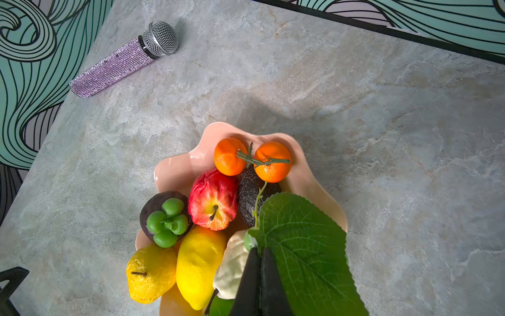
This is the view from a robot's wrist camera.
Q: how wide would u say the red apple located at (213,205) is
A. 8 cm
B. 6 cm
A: B. 6 cm
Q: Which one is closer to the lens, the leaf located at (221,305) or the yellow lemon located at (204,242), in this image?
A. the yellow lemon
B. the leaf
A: B. the leaf
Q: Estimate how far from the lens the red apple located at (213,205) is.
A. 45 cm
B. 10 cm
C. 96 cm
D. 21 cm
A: D. 21 cm
